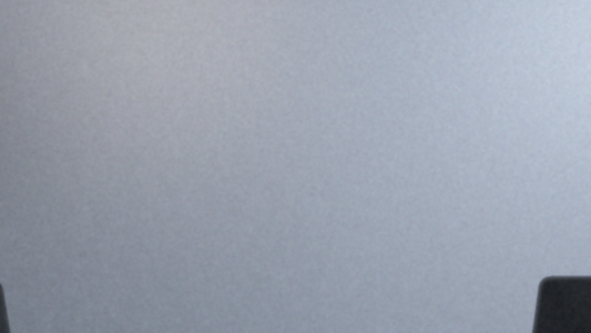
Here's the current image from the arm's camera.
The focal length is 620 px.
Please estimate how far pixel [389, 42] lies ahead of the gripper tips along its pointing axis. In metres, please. ~0.233 m
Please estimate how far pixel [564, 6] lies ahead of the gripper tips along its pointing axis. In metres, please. ~0.254 m
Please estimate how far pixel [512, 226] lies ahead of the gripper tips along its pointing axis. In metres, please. ~0.228 m
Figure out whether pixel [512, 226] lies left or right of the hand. right
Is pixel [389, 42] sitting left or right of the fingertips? right
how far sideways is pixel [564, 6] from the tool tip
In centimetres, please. right 16.0 cm
